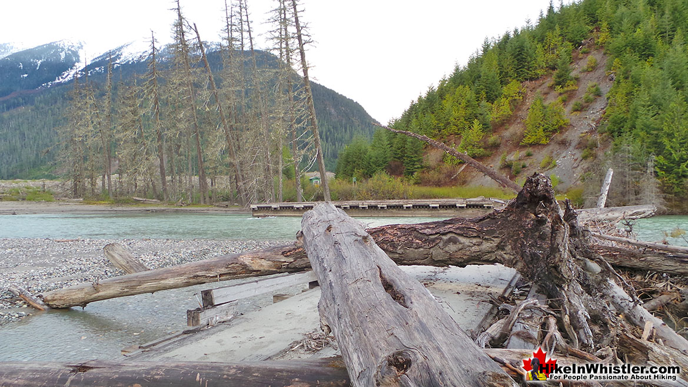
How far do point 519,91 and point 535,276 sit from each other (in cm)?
4165

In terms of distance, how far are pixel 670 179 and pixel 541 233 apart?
76.3 ft

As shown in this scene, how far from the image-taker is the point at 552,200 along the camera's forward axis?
2.95 meters

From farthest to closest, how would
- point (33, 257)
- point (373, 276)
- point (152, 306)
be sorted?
1. point (33, 257)
2. point (152, 306)
3. point (373, 276)

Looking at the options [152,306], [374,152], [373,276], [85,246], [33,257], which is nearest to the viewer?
[373,276]

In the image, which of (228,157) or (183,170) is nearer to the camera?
(228,157)

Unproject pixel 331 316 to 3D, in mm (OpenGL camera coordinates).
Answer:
(-72, -720, -2221)

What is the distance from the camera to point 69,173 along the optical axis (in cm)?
4125

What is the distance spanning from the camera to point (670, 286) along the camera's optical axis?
404 cm

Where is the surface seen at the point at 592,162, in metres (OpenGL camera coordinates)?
(17.99, 2.28, -27.53)

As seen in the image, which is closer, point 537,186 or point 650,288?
point 537,186

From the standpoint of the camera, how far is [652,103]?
24875mm

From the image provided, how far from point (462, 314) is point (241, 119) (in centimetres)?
3185

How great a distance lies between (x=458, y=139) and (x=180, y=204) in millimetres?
26176

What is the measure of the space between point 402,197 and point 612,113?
694 inches

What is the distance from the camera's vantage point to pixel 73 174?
4016cm

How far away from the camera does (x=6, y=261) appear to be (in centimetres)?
893

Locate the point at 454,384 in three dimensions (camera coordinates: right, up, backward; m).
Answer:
(0.42, -0.72, -1.43)

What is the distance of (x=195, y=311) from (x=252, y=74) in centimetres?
2904

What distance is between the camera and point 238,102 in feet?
104

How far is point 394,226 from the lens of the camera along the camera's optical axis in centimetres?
431

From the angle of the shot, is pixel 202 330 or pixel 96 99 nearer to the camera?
pixel 202 330

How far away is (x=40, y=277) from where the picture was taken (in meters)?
7.22
